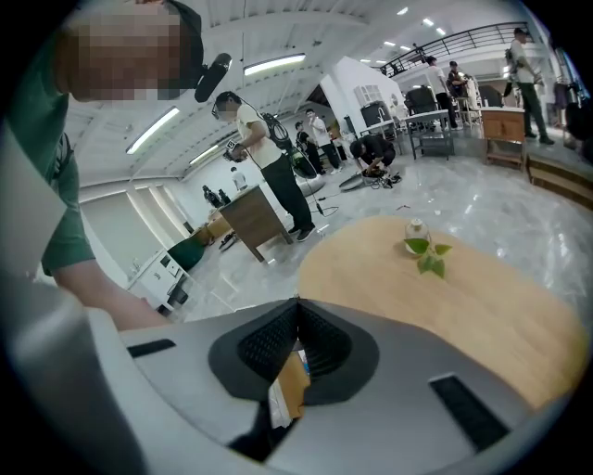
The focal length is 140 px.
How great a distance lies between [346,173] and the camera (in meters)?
3.096

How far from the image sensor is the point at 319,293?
41.1 cm

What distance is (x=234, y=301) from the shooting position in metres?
1.273

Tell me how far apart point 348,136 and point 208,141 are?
4.531 m

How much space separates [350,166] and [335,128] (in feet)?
5.387

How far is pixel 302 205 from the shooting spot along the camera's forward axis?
1512mm

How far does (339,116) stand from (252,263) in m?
4.809

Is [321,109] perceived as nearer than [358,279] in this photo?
No

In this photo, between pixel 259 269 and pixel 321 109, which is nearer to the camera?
pixel 259 269

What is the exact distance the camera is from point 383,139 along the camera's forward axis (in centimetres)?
184.4

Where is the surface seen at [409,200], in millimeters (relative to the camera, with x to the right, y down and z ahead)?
(1188, -313, 1281)

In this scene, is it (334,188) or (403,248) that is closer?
(403,248)

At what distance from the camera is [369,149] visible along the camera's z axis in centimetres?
193.6

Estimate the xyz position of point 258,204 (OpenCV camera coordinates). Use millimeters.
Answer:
(-423, -259, 1396)

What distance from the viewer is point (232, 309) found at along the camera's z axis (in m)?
1.194

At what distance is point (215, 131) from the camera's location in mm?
3531

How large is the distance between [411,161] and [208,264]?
4414 millimetres
